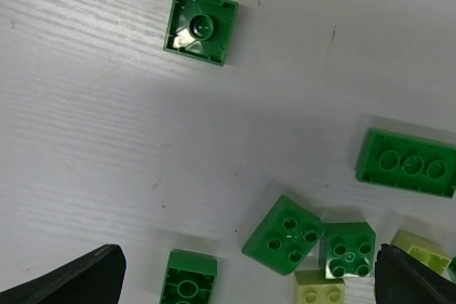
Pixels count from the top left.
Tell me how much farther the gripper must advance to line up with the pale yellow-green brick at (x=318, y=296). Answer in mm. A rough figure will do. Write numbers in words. fifty-two millimetres
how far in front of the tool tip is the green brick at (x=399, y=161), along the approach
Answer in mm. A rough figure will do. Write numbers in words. one hundred four millimetres
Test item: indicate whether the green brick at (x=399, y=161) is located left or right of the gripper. right
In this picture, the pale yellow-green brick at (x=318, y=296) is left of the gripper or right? right
